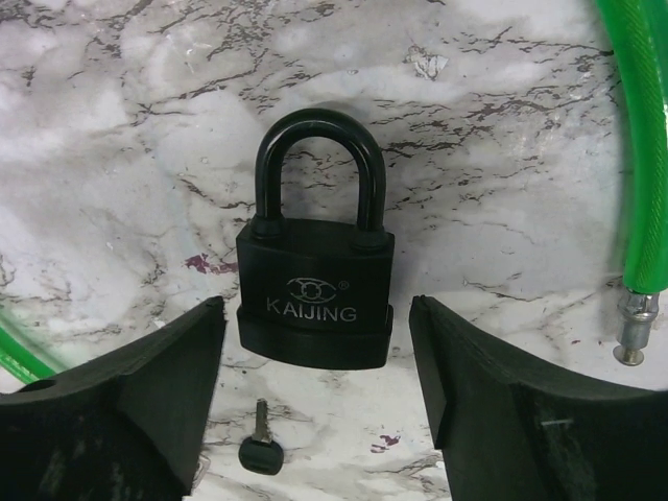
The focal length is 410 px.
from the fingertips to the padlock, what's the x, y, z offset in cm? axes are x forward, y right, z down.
(-1.1, -0.1, 0.0)
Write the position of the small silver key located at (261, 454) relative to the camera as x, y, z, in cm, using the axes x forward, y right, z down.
(23.4, -4.4, 11.6)
